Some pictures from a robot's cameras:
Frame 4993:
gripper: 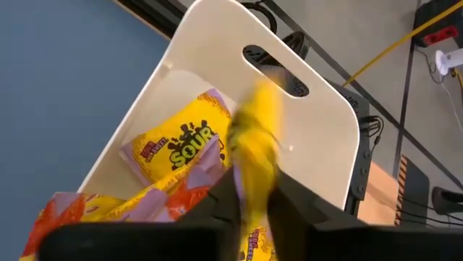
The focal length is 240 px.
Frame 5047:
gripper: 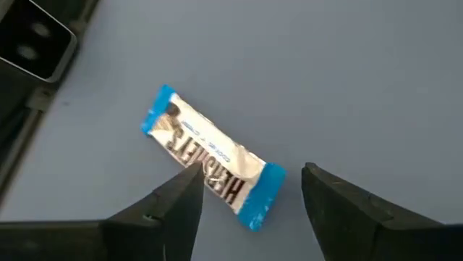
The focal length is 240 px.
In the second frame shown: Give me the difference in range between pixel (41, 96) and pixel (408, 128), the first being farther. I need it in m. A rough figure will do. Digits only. 0.05
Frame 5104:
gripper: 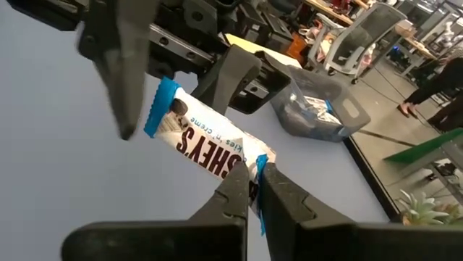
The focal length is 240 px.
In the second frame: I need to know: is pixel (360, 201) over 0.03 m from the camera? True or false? True.
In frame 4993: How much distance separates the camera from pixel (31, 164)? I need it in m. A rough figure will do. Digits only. 0.14
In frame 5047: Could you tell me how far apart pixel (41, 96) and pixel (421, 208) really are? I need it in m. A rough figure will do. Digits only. 0.24
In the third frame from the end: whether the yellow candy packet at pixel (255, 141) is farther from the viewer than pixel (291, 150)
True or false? False.
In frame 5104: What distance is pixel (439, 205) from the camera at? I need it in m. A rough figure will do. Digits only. 0.35
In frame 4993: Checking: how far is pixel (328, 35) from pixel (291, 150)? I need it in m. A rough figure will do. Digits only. 1.76
